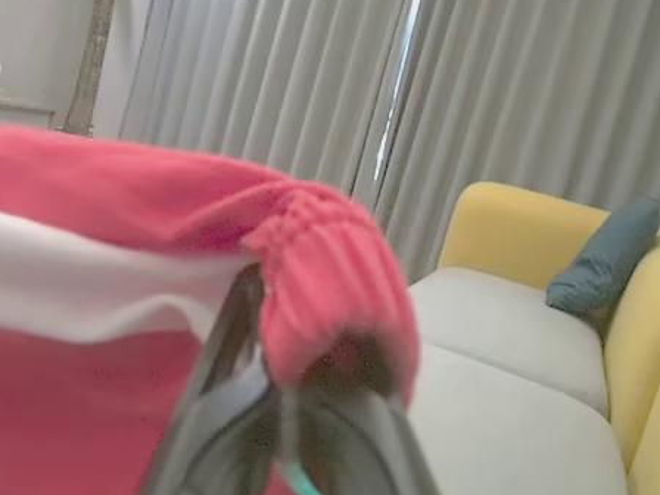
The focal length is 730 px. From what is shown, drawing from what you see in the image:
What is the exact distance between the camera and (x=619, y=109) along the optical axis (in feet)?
11.281

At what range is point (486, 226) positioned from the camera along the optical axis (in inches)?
108.78

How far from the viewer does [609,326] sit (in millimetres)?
2215

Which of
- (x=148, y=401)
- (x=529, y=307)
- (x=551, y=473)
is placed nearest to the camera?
(x=148, y=401)

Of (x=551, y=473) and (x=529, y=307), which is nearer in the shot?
(x=551, y=473)

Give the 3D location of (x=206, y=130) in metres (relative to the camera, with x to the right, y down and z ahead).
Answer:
(-0.705, -0.671, 4.108)

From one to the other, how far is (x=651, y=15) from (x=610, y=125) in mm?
527

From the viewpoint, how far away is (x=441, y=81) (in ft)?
12.079

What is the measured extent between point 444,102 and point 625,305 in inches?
75.53

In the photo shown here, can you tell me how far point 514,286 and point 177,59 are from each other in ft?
8.430

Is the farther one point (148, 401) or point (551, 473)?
point (551, 473)

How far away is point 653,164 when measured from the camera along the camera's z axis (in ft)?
11.186

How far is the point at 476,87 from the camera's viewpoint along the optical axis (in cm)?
363.3

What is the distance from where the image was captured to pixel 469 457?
974mm

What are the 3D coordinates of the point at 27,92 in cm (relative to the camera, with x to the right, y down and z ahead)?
(-142.5, -73.2, 331.5)

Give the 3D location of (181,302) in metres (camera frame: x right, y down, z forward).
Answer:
(-0.024, 0.009, 0.116)

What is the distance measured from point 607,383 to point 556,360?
0.213 metres

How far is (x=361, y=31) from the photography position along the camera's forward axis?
3.793m

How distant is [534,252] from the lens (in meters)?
2.641

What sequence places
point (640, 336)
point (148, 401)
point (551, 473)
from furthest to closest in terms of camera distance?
point (640, 336) > point (551, 473) > point (148, 401)

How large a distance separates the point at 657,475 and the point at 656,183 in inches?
100.61

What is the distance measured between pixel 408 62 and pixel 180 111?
1357 mm
